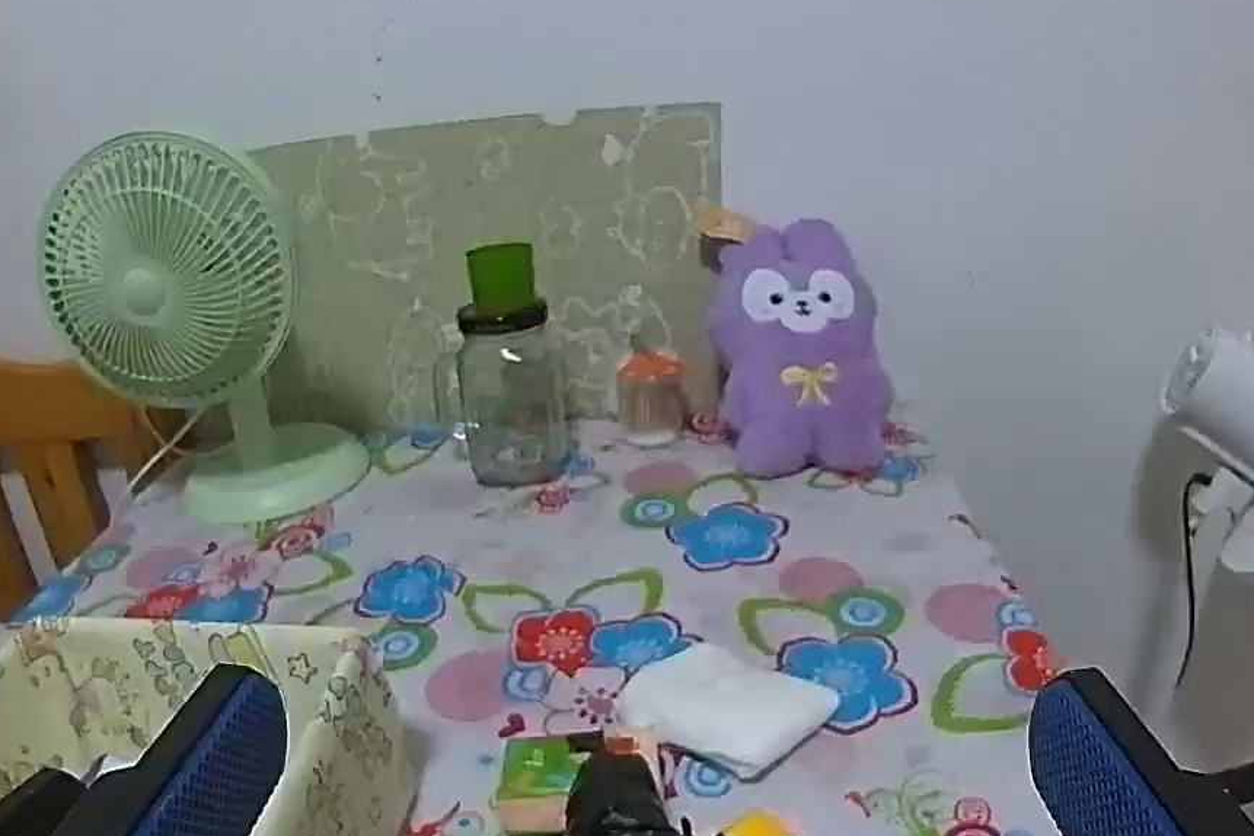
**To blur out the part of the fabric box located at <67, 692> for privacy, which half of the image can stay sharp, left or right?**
Right.

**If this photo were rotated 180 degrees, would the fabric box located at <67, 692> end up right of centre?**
Yes.

